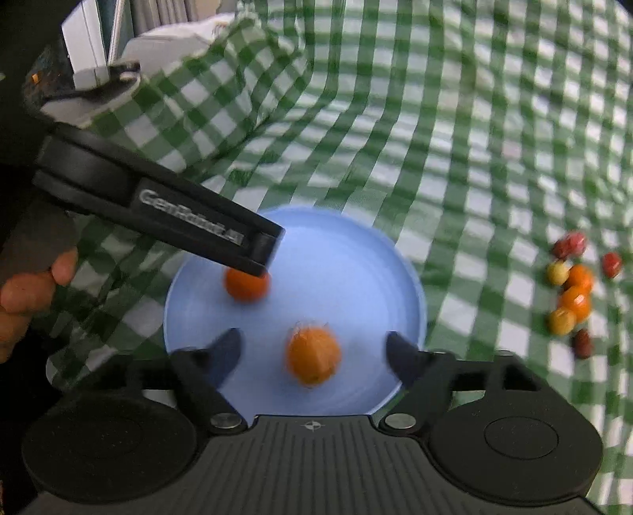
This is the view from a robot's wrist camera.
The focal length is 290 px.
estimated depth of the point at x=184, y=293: 22.8 cm
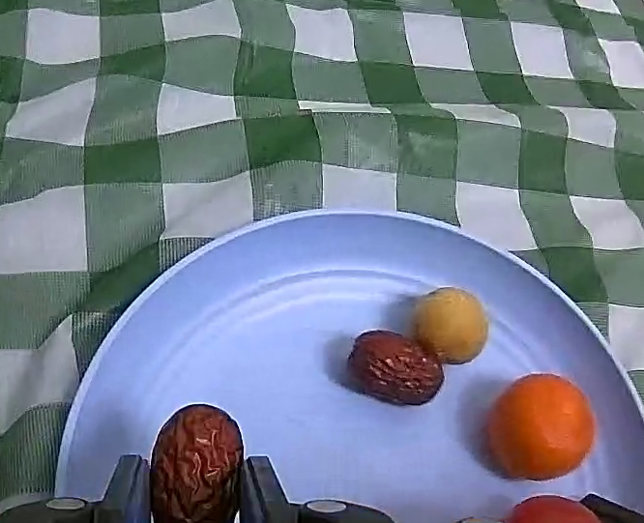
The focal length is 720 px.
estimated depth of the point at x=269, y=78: 30.3 cm
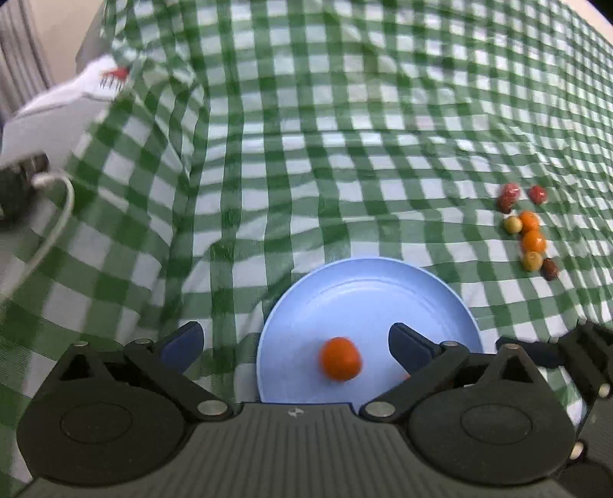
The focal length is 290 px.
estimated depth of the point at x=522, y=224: 30.6 cm
